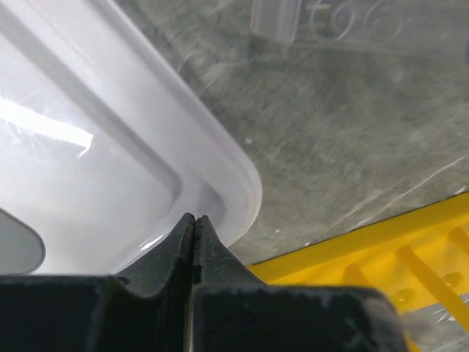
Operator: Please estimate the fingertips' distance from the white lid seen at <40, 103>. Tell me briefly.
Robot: My estimate: 8.0 centimeters.
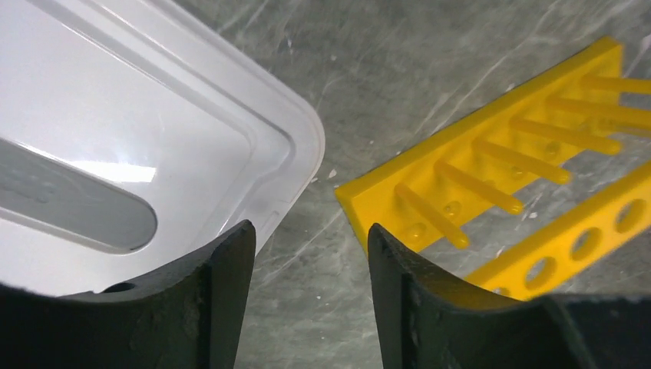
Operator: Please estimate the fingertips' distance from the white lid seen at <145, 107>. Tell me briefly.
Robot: My estimate: 9.7 centimeters.
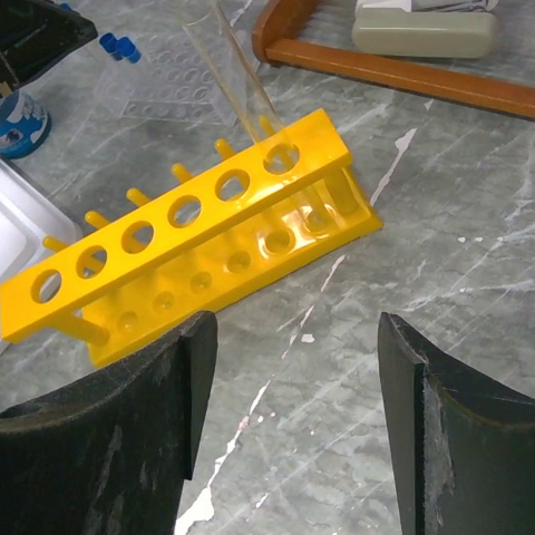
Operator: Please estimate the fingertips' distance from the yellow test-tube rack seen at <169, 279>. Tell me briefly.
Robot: My estimate: 23.1 centimeters.
